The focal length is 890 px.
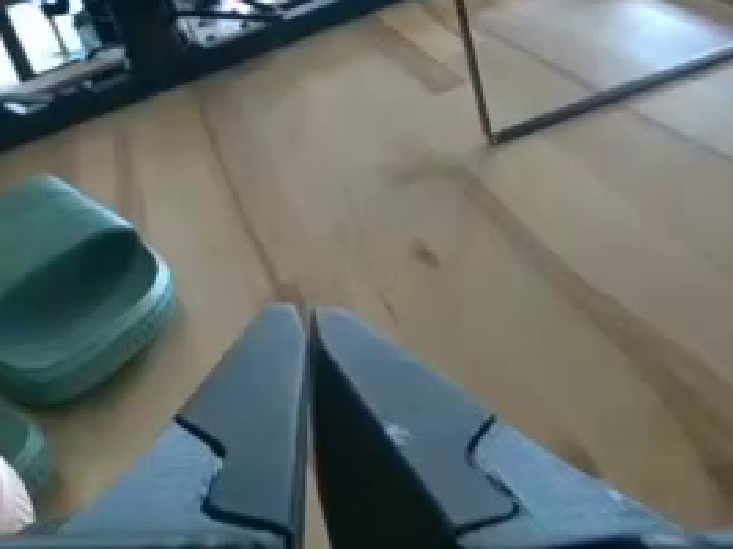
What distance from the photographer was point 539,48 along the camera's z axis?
0.586 metres

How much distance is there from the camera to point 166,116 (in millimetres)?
667

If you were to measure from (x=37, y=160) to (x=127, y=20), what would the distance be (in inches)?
5.36

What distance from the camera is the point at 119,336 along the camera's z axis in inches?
15.76

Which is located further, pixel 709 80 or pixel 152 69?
pixel 152 69

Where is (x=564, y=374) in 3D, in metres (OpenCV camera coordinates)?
(0.069, 0.035, 0.335)

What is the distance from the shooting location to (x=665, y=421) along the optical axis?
1.013ft

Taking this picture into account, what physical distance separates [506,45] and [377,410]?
22.06 inches

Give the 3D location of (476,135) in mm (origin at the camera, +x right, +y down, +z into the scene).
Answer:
(59, -77, 504)

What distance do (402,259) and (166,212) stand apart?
176 mm

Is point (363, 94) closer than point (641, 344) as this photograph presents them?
No

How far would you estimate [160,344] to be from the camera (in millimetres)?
415

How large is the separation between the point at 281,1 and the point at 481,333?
0.481m

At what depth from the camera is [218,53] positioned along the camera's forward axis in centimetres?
73.2

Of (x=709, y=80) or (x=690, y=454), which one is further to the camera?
(x=709, y=80)

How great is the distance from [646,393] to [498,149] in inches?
7.77

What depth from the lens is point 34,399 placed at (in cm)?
39.0

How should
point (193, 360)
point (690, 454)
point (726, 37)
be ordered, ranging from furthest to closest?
point (726, 37)
point (193, 360)
point (690, 454)

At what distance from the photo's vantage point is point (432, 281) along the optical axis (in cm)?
39.9

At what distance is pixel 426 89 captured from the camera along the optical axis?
579mm

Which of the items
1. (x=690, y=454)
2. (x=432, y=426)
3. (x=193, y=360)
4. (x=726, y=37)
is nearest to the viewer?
(x=432, y=426)

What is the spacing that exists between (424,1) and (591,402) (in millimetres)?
494

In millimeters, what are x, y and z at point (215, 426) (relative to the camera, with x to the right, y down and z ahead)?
(-13, 13, 74)
